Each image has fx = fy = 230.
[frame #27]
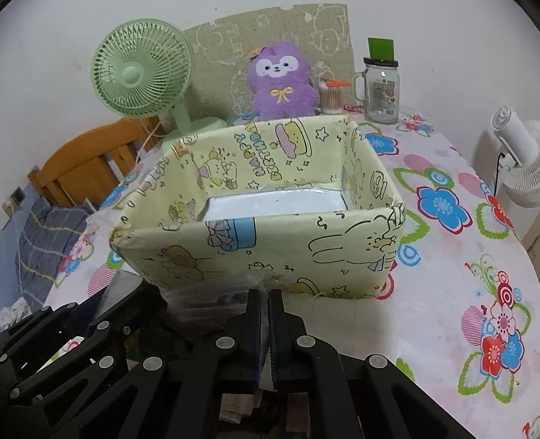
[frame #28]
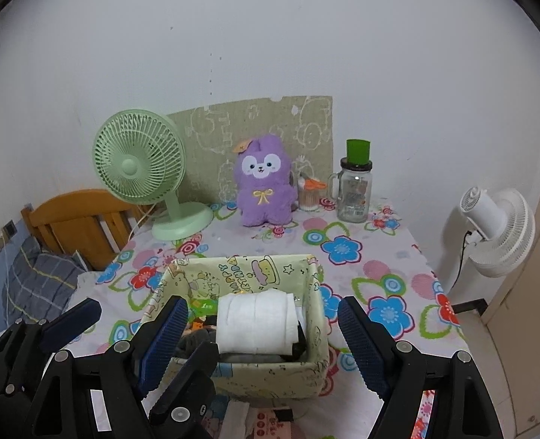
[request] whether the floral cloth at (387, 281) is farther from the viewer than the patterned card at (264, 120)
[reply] no
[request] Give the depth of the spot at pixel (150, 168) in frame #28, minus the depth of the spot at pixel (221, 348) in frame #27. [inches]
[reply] 12.8
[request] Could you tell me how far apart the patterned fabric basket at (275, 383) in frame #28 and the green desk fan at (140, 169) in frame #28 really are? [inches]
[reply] 16.4
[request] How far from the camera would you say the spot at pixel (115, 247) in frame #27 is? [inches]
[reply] 5.2
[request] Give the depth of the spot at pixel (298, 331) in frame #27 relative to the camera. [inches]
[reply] 3.3
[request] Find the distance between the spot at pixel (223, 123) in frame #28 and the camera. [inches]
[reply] 22.1
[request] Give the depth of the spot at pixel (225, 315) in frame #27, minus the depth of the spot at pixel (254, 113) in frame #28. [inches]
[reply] -16.3
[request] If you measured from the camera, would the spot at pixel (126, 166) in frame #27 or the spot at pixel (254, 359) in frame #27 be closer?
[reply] spot at pixel (254, 359) in frame #27
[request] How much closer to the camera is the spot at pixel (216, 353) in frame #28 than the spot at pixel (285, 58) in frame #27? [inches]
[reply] 12.3
